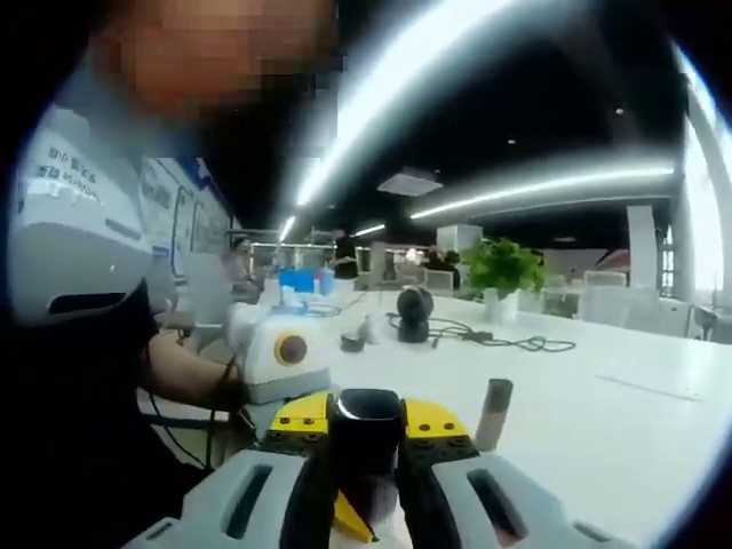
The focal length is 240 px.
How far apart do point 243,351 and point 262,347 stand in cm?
1.8

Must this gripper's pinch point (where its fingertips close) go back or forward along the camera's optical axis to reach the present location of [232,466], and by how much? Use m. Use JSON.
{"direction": "back", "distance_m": 0.084}

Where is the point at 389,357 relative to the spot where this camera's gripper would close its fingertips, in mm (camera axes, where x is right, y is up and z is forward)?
(15, -104, 367)

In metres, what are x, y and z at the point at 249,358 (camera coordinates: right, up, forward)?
(-0.092, -0.055, 0.152)

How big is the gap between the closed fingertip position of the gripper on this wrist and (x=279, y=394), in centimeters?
9.8

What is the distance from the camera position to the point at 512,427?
0.749 ft

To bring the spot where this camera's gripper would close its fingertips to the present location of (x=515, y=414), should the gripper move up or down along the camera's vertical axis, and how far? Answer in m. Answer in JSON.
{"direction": "down", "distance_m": 0.124}

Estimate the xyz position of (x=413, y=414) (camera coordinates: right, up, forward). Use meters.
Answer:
(0.014, -0.052, 0.085)

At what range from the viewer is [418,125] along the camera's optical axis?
2.35 metres

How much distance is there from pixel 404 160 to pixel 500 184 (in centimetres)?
165.6

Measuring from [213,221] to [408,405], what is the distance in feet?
14.36

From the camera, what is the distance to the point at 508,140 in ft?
7.35

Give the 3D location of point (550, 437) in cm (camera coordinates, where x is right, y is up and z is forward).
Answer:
(20.6, -18.5, 18.7)

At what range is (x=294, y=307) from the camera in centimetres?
78.5

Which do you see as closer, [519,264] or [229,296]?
[519,264]

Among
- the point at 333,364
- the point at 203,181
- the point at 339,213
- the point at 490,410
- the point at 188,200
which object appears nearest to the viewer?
the point at 490,410

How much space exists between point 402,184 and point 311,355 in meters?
4.00

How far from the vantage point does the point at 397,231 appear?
5.16m

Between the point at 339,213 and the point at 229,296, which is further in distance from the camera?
the point at 339,213

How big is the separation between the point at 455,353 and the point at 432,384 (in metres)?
0.17

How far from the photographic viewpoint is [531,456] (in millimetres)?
167

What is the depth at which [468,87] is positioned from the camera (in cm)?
157.9

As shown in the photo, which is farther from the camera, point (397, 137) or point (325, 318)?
point (397, 137)

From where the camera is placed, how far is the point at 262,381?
15.3cm

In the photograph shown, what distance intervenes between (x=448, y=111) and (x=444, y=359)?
2560 mm

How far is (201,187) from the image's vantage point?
2555 mm

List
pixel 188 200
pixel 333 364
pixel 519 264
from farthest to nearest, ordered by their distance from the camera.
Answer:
1. pixel 188 200
2. pixel 519 264
3. pixel 333 364
